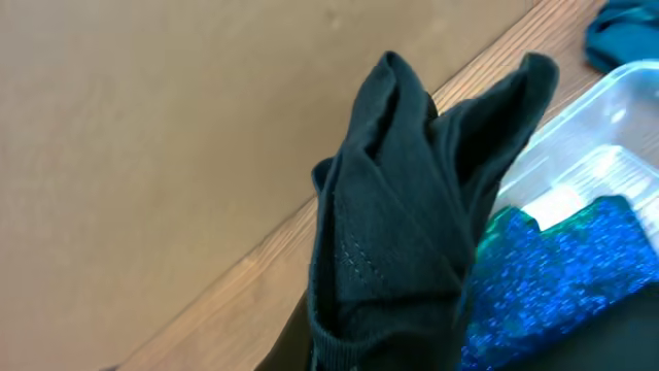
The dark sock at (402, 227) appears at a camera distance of 0.078 metres.
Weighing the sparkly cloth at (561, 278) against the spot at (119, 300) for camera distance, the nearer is the sparkly cloth at (561, 278).
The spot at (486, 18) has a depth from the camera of 0.443 metres.
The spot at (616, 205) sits 0.328 metres from the camera.
